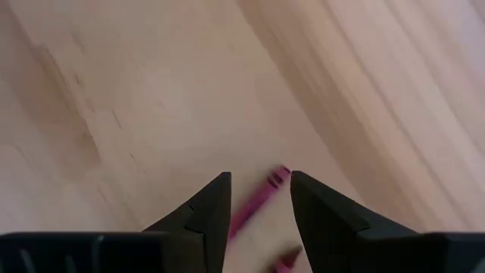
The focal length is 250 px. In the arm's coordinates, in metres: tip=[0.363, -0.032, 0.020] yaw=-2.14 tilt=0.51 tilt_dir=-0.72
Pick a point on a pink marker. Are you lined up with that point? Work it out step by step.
Pink marker: pixel (278, 177)
Where the gripper would land: (255, 178)
Error right in the image ≈ 0.013 m
Error up in the image ≈ 0.001 m
Image right, in the arm's axes = (cos(yaw), sin(yaw)) = (cos(-2.14), sin(-2.14)) = (-0.539, -0.842)
Image up, in the arm's axes = (-sin(yaw), cos(yaw)) = (0.842, -0.539)
Move = error right * image right + error up * image up = 0.013 * (-0.539, -0.842) + 0.001 * (0.842, -0.539) = (-0.006, -0.011) m
Goal = tip + move = (0.363, -0.032) + (-0.006, -0.011) = (0.357, -0.043) m
Length of the move = sqrt((-0.006)^2 + (-0.011)^2) = 0.013 m
Lined up (within 0.02 m)? 0.013 < 0.02, so yes
